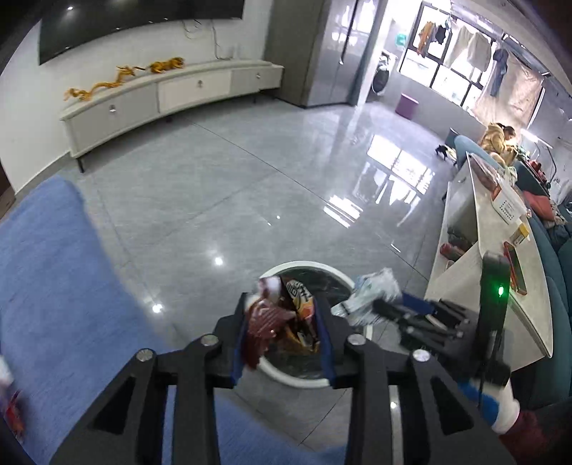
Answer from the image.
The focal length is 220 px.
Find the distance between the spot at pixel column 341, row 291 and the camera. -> 448 mm or so.
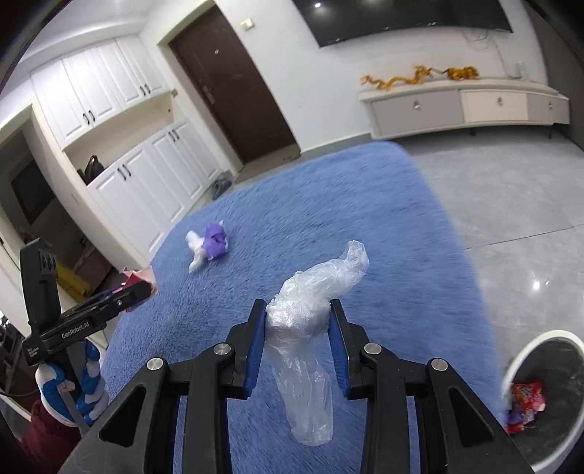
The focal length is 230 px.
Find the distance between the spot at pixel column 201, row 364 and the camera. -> 67 mm or so.
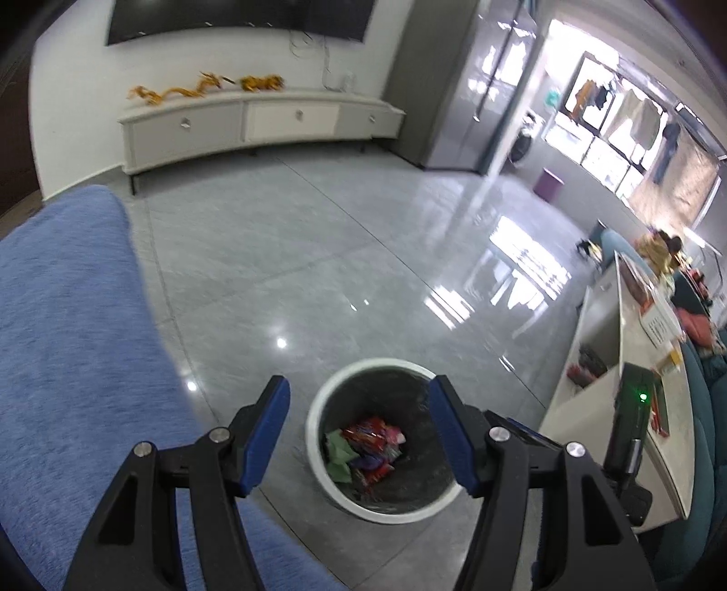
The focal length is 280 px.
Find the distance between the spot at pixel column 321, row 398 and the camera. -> 362 mm or so.
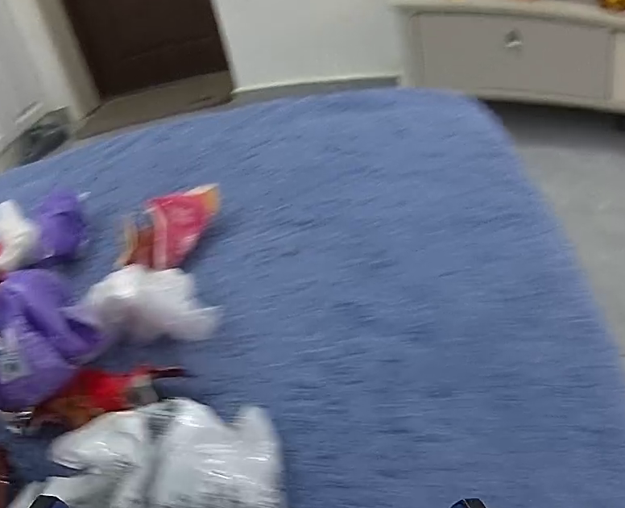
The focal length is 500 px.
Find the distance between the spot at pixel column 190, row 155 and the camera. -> 367 mm or so.
